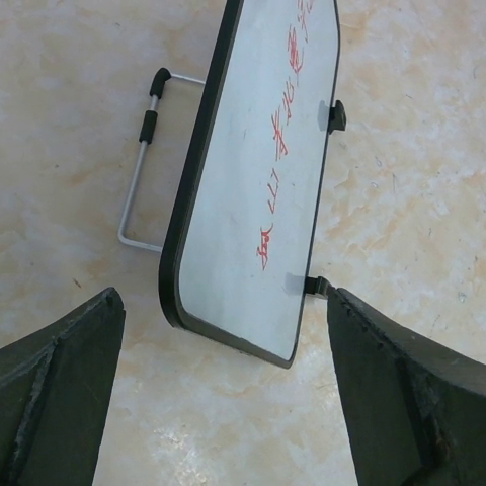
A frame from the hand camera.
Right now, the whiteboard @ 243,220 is 2.2 inches from the gripper tips.
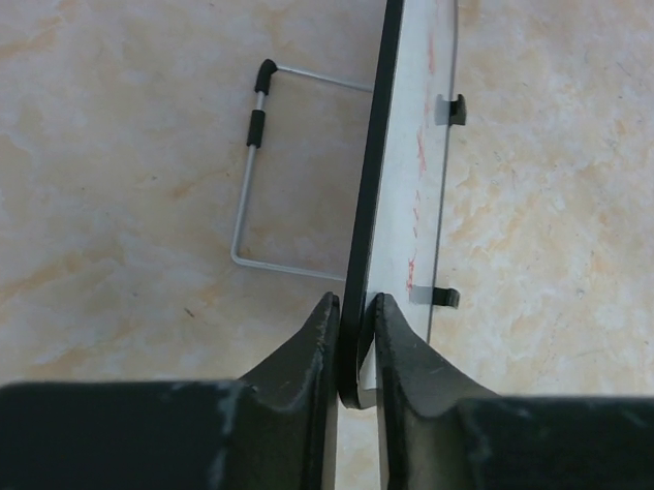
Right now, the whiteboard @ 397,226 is 1.3 inches from the gripper tips.
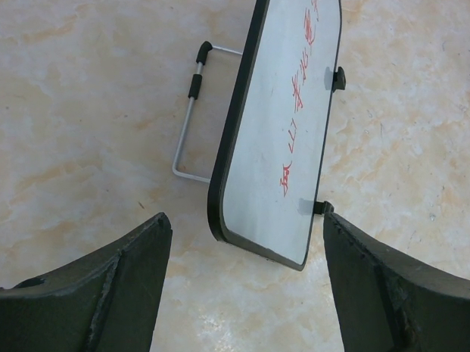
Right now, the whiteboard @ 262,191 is 1.4 inches from the gripper tips.
